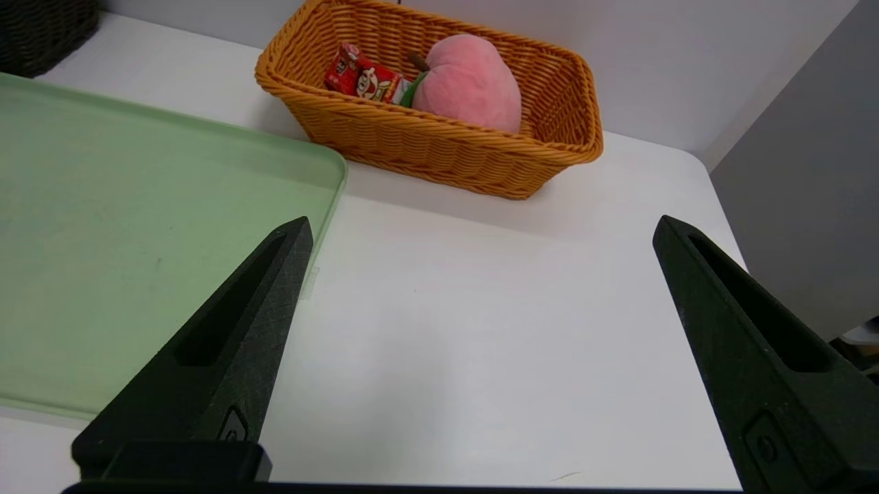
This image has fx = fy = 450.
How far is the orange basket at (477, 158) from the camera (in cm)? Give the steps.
Actual span ≈ 28.9 cm
Edge pixels: (261, 54), (601, 140)
Span in pixels = √((601 − 261)² + (140 − 54)²) = 351 px
Depth = focal length × actual span / span in pixels = 450 × 28.9 / 351 = 37.1 cm
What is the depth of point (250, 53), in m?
0.513
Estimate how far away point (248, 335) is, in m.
0.078
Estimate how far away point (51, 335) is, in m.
0.275
